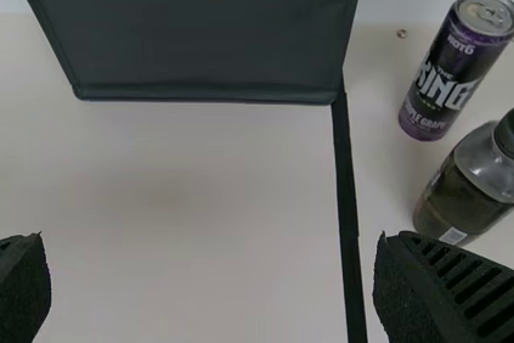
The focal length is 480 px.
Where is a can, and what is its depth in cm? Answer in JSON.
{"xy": [479, 27], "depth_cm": 39.0}
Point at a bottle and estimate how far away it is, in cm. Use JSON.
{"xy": [495, 168], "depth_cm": 35.2}
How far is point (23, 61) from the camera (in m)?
0.558
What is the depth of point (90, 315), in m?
0.433
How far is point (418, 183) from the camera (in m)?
0.498
